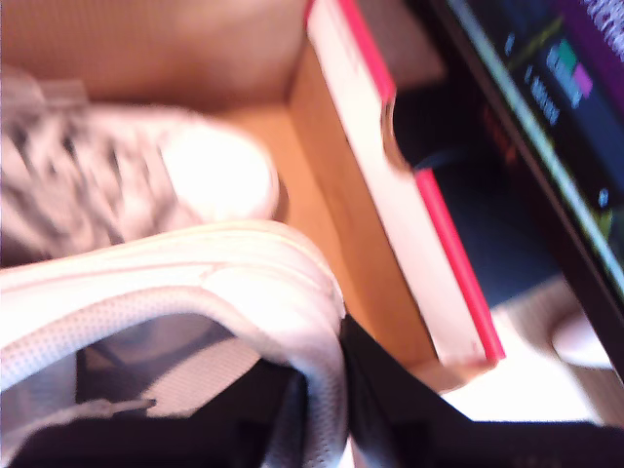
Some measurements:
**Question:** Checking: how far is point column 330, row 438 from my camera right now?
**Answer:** Roughly 10.2 centimetres from the viewpoint.

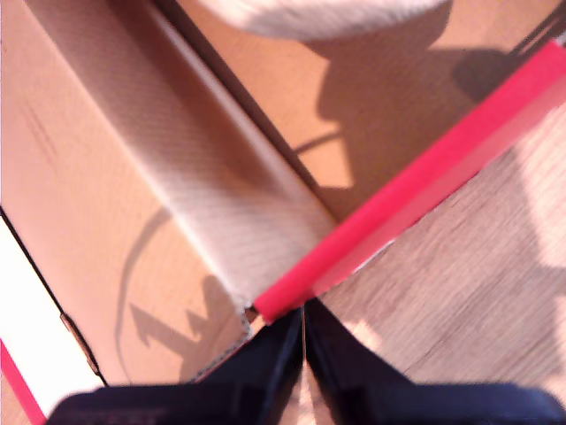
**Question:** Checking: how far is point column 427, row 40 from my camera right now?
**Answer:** Roughly 18.7 centimetres from the viewpoint.

